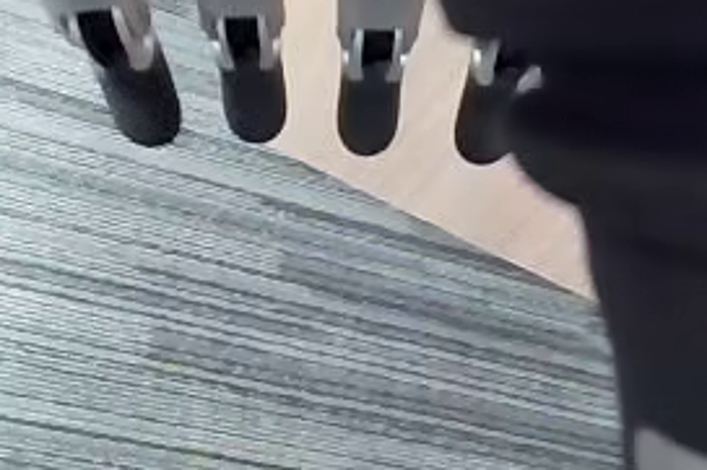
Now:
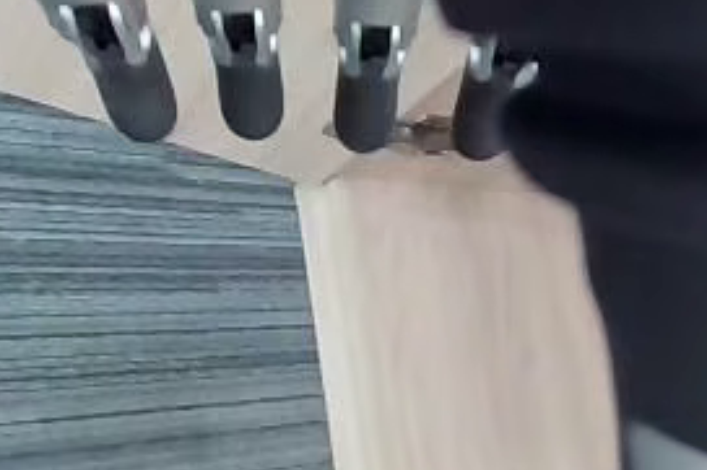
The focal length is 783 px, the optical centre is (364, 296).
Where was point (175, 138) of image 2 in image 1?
hidden
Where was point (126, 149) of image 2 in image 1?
[550, 313]
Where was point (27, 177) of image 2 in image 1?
[452, 328]
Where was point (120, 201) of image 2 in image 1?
[537, 367]
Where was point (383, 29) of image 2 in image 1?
on the gripper
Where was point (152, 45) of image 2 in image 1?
on the gripper
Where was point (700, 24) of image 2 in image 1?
on the gripper
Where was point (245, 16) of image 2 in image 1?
on the gripper
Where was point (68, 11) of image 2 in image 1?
on the gripper
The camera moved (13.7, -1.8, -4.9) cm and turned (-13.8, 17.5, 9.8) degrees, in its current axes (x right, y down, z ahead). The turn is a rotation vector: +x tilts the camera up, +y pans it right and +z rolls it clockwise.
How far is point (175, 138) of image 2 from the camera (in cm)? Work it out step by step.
Match in image 1: hidden, so can't triangulate
Depth: about 60.8 cm
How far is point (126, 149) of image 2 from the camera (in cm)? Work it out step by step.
Match in image 1: (550, 313)
Lens distortion: small
Without the rotation = (550, 313) rotated by (13.8, -17.5, -9.8) degrees = (293, 111)
Shift in x = 293 - 126 = 167 px
Pixels from centre = 293 - 364 = -71 px
Depth = (focal length * move right - pixels from centre * move ahead) / shift = (783 * 13.7 - (-71) * (-4.9)) / 167 = (10727.1 - 347.9) / 167 = 10379.2 / 167 = 62.2 cm
